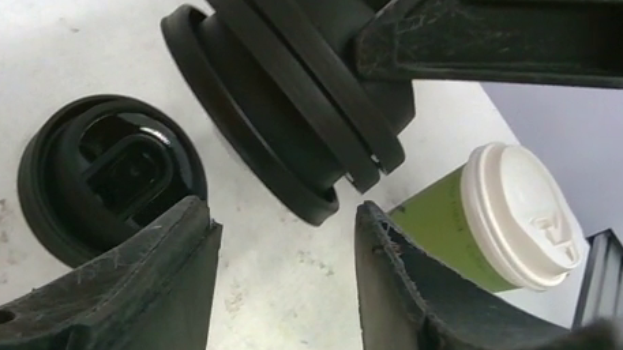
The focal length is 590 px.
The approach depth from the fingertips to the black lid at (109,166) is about 3.0 inches.
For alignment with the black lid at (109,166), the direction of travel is left.
